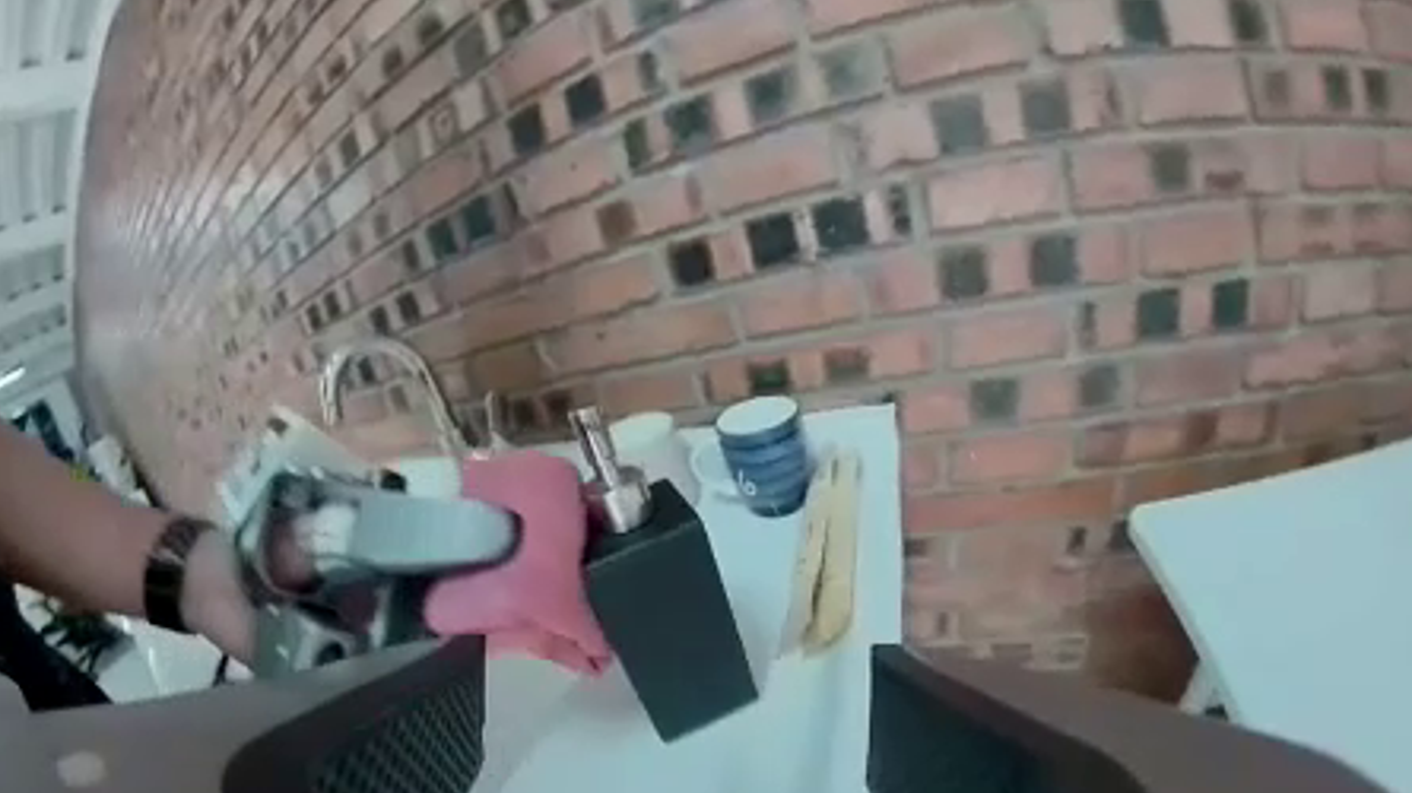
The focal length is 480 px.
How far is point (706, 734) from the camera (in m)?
0.240
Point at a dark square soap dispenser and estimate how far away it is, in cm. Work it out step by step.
Location: (674, 613)
Opposite edges: (588, 588), (712, 547)
Span in the image = sqrt((712 - 588)^2 + (588 - 547)^2) = 131 px
Real span ≈ 5.9 cm
Distance = focal length * real span / span in the image = 480 * 5.9 / 131 = 21.6 cm
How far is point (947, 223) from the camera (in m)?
0.353
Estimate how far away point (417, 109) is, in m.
0.483
